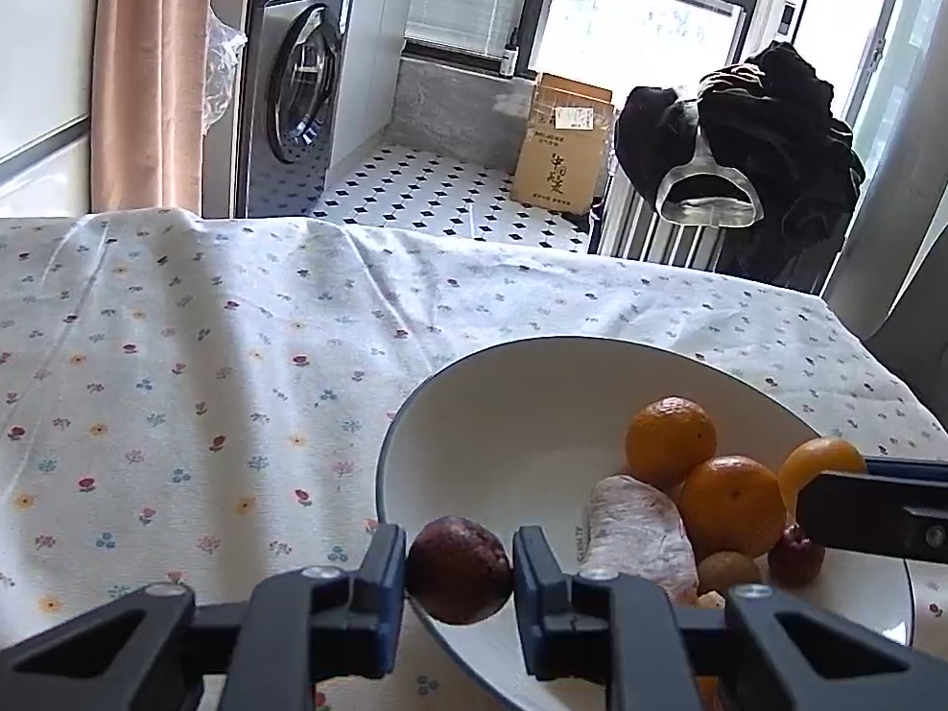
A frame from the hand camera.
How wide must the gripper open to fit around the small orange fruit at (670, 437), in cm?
Just about 4.0 centimeters.
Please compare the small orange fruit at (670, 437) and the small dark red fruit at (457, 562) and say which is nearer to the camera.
Should be the small dark red fruit.
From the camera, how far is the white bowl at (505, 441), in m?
About 0.286 meters from the camera.
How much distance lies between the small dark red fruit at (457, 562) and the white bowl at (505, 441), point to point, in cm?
About 15.6 centimeters.
